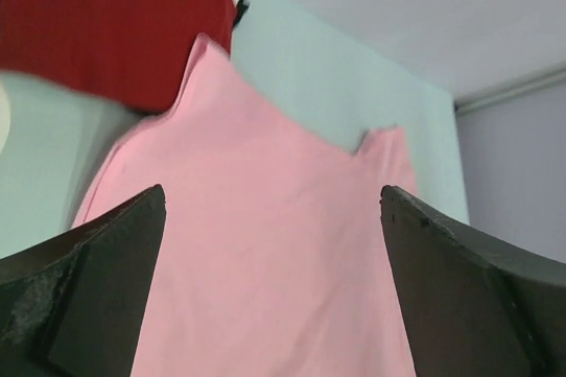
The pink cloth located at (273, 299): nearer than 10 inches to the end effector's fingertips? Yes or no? No.
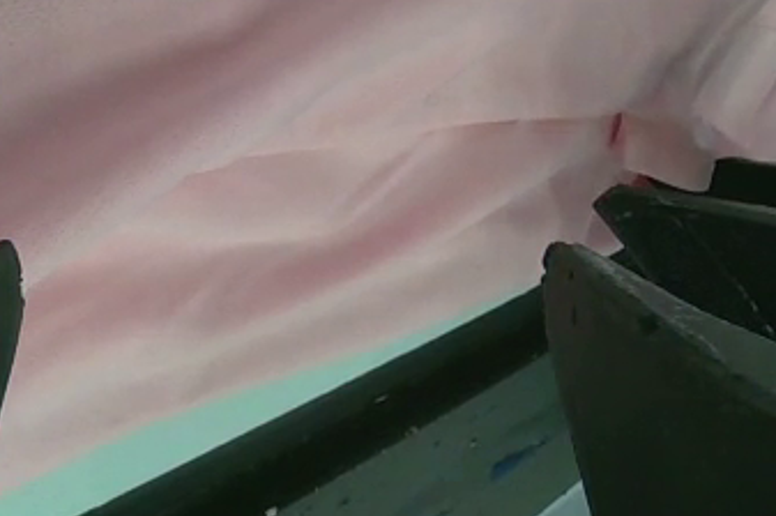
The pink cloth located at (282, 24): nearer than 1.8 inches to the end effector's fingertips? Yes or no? No.
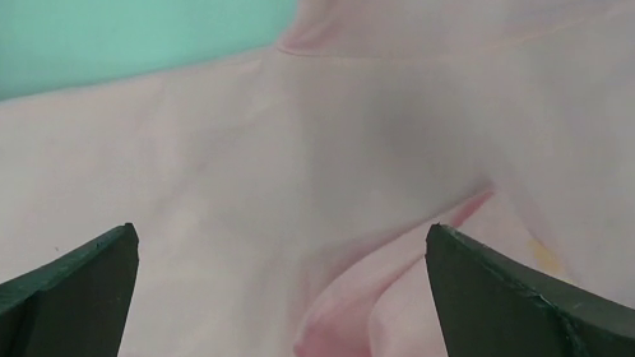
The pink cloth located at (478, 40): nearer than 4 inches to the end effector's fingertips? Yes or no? No.
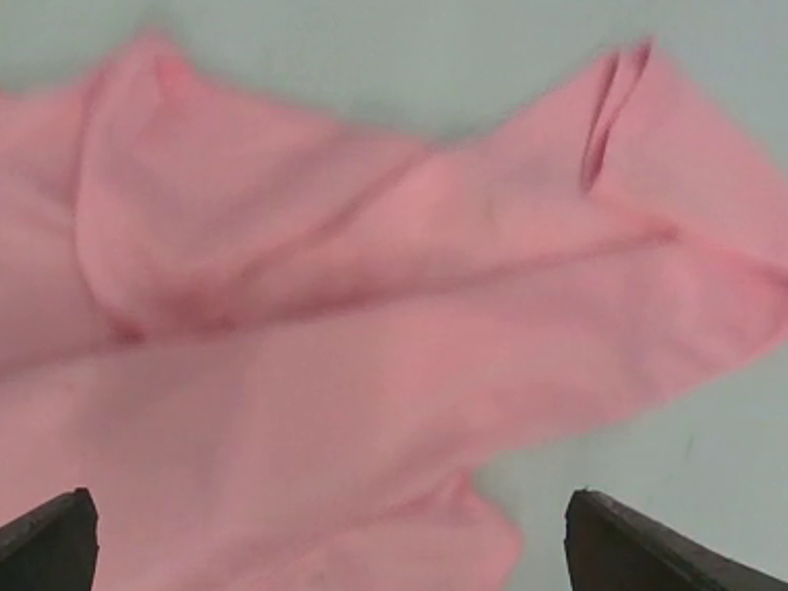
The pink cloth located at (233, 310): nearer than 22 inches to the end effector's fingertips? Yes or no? Yes.
